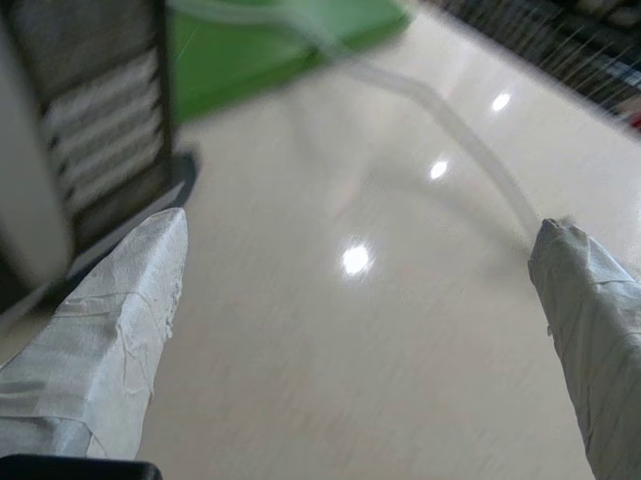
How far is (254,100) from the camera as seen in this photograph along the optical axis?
1.653 feet

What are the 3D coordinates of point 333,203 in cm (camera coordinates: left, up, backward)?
(-1.1, 3.2, -45.3)

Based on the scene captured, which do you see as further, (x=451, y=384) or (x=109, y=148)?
(x=451, y=384)

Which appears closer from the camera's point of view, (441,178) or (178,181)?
(178,181)

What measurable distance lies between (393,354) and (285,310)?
0.089 meters

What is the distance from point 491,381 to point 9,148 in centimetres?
35.1

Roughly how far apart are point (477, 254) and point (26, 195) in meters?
0.354

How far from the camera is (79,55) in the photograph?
232mm

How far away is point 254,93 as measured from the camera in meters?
0.506

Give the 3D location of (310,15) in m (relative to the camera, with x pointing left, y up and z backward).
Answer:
(0.012, 0.250, -0.571)

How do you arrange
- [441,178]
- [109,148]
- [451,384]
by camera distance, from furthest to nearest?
[441,178] > [451,384] > [109,148]

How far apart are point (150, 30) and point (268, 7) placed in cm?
34.7

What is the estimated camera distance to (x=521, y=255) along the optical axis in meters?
0.466

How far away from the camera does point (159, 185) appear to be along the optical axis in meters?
0.354

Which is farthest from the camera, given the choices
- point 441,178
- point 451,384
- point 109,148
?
point 441,178

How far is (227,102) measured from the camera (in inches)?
19.34

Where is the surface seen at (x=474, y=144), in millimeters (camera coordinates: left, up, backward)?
(-161, 100, -537)

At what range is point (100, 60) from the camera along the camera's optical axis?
0.244m

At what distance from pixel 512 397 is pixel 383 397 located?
4.11 inches

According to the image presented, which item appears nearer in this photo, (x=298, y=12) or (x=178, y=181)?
(x=178, y=181)

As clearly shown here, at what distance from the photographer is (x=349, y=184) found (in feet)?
1.538

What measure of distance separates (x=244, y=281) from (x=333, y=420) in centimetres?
12.2

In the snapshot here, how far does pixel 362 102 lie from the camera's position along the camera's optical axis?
0.536 metres
